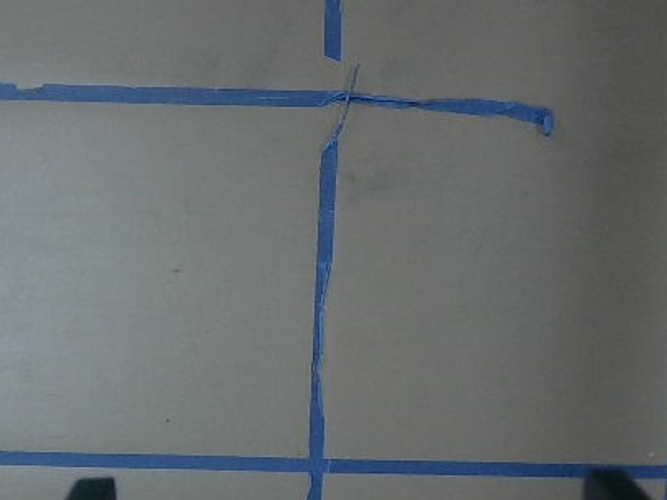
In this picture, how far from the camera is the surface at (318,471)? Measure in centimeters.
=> 50.9
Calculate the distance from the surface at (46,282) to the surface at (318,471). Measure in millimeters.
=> 214
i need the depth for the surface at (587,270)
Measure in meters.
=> 0.491
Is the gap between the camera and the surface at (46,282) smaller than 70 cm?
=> Yep.
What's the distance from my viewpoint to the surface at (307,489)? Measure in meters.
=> 0.511
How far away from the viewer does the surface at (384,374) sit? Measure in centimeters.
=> 49.8
